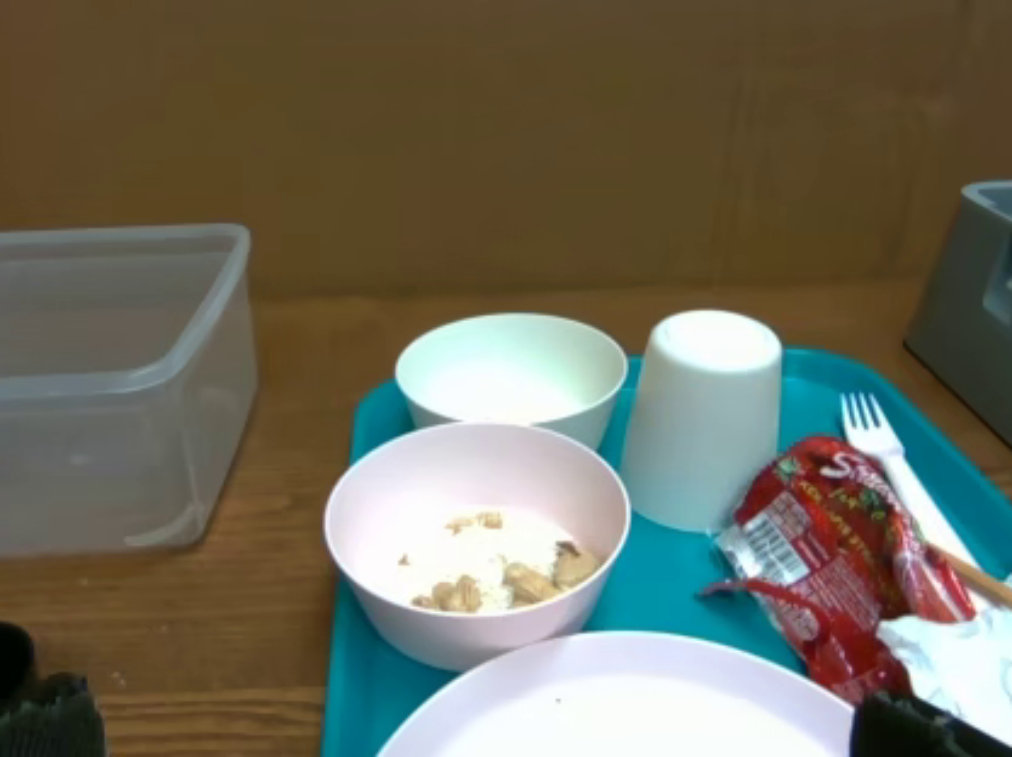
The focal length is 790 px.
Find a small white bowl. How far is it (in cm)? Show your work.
Position in the image: (520, 367)
Opposite edges: (399, 360), (618, 387)
Span in pixels = √((618 − 399)² + (387 − 360)²) = 221 px
True span ≈ 11.7 cm
Depth = focal length × true span / span in pixels = 790 × 11.7 / 221 = 41.8 cm
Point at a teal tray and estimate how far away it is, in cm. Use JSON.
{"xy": [666, 566], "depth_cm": 34.5}
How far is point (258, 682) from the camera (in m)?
0.304
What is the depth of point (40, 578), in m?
0.355
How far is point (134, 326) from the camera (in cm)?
47.4
